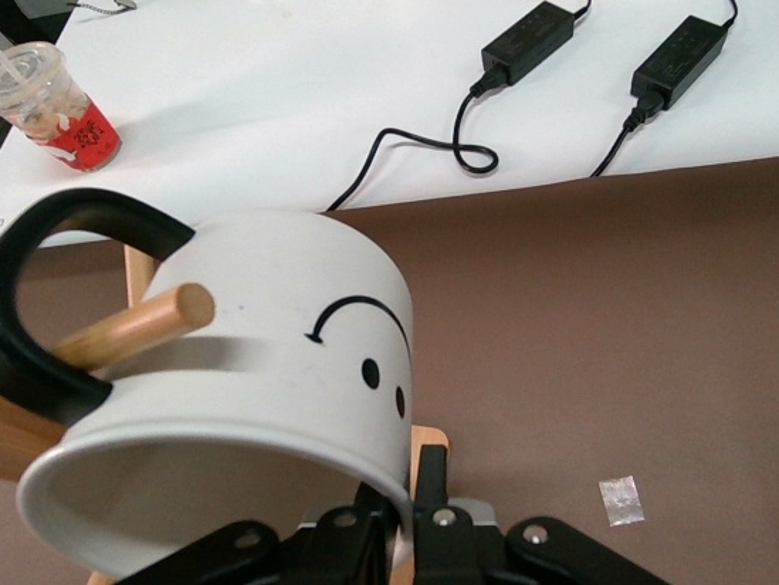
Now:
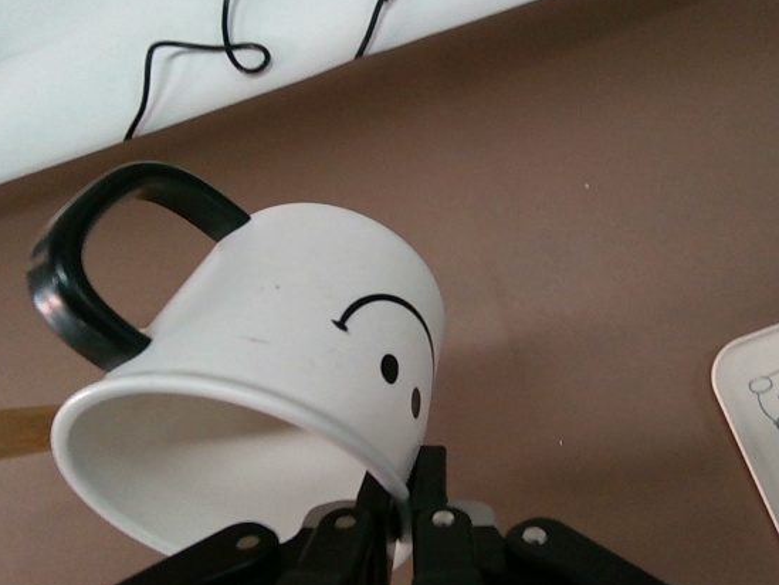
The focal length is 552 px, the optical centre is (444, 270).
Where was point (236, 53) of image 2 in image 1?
[463, 152]
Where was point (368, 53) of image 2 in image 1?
[604, 174]
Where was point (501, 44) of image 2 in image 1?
[762, 189]
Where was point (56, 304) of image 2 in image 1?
moved
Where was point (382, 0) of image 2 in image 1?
[627, 130]
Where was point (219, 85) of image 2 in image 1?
[438, 178]
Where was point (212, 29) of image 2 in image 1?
[442, 128]
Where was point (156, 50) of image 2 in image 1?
[386, 135]
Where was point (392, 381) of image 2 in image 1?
moved
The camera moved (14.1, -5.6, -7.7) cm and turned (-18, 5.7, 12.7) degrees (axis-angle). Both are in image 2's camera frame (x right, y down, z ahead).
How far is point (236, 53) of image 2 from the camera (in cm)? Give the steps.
In image 1: (463, 152)
Lens distortion: small
Corrected for the turn = (463, 152) rotated by (18, -5.7, -12.7) degrees = (356, -44)
Shift in x = 356 - 236 = 120 px
Pixels from centre = 356 - 444 = -88 px
Depth = (focal length · move right - pixels from centre · move ahead) / shift = (552 · 14.1 - (-88) · (-7.7)) / 120 = (7783.2 - 677.6) / 120 = 7105.6 / 120 = 59.2 cm
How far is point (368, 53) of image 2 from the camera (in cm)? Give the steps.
In image 1: (604, 174)
Lens distortion: small
Corrected for the turn = (604, 174) rotated by (18, -5.7, -12.7) degrees = (514, -48)
Shift in x = 514 - 368 = 146 px
Pixels from centre = 514 - 444 = 70 px
Depth = (focal length · move right - pixels from centre · move ahead) / shift = (552 · 14.1 - 70 · (-7.7)) / 146 = (7783.2 - (-539)) / 146 = 8322.2 / 146 = 57.0 cm
